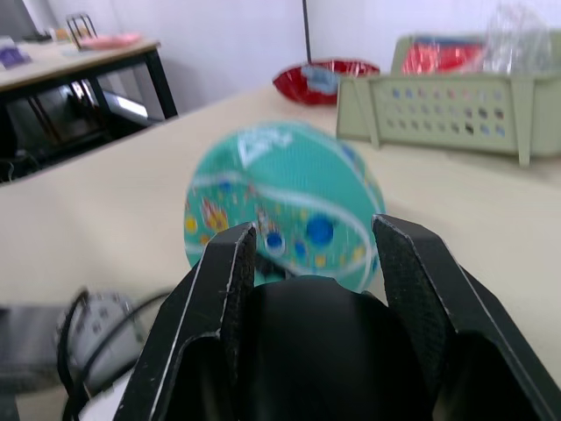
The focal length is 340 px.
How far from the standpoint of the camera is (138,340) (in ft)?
0.81

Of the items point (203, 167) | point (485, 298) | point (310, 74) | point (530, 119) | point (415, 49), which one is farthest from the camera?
point (310, 74)

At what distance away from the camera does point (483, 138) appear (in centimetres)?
45.1

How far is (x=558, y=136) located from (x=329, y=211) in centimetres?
35.5

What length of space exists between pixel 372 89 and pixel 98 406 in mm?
478

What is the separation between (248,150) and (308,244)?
83 millimetres

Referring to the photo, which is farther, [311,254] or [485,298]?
[311,254]

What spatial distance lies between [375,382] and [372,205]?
0.20m

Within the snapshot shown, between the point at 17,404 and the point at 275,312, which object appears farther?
the point at 17,404

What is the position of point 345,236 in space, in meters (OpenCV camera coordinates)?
(0.044, 0.019, 0.234)

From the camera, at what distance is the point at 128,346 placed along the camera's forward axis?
24.1 cm

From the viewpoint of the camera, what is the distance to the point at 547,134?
1.334ft

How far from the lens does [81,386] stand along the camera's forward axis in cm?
21.6

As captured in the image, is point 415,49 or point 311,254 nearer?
point 311,254

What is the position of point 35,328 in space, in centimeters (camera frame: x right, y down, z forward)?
(-17.9, 8.8, 24.7)

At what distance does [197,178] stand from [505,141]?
0.39m

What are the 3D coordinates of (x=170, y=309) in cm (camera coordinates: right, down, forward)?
(-2.0, 1.8, 6.2)

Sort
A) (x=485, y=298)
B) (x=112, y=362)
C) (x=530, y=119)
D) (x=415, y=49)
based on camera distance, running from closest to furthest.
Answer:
(x=485, y=298) → (x=112, y=362) → (x=530, y=119) → (x=415, y=49)

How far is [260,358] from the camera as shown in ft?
0.22

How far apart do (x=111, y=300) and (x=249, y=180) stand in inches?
5.47

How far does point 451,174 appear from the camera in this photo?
456 millimetres

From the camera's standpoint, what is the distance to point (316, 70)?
0.79 meters

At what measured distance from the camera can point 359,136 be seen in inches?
21.82
